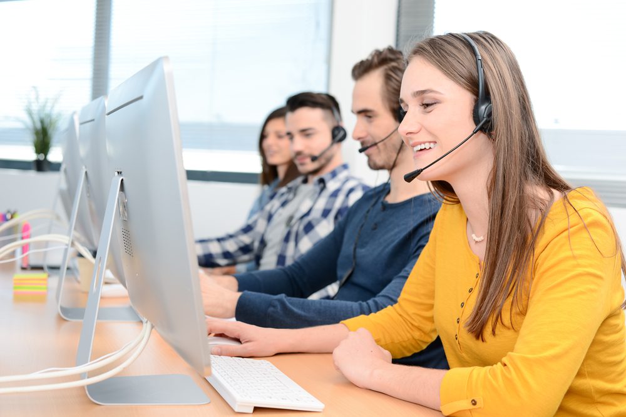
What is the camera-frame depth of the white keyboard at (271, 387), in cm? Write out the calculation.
Opposite edges: (211, 356), (323, 409)
True span parallel to the image plane ≈ 18.1 cm
Apparent span = √((323 − 211)² + (409 − 356)²) = 124 px
Focal length ≈ 620 px
Distance from the camera = focal length × true span / apparent span = 620 × 18.1 / 124 = 90.5 cm
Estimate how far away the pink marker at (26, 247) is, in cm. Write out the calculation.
Opposite edges: (26, 221), (25, 269)
True span parallel to the image plane ≈ 16.7 cm
Apparent span = √((26 − 25)² + (269 − 221)²) = 48 px
Distance from the camera = focal length × true span / apparent span = 620 × 16.7 / 48 = 215.7 cm
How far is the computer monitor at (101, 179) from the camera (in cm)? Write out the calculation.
Opposite edges: (99, 97), (119, 281)
True span parallel to the image plane ≈ 37.0 cm
Apparent span = √((119 − 99)² + (281 − 97)²) = 185 px
Distance from the camera = focal length × true span / apparent span = 620 × 37.0 / 185 = 124.0 cm
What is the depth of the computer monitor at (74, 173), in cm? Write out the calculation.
Opposite edges: (71, 115), (90, 250)
True span parallel to the image plane ≈ 36.5 cm
Apparent span = √((90 − 71)² + (250 − 115)²) = 136 px
Distance from the camera = focal length × true span / apparent span = 620 × 36.5 / 136 = 166.4 cm
